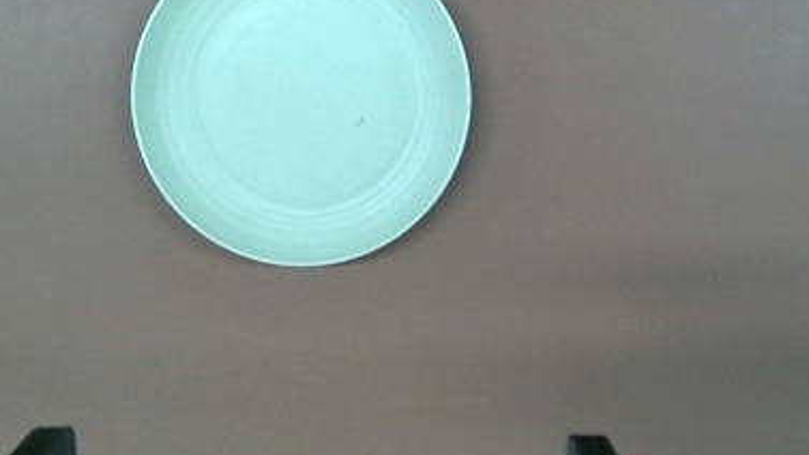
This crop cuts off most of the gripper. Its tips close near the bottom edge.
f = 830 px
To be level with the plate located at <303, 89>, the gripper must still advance 411 mm.
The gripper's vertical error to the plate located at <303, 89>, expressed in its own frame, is 52 mm up.
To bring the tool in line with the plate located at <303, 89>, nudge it left.
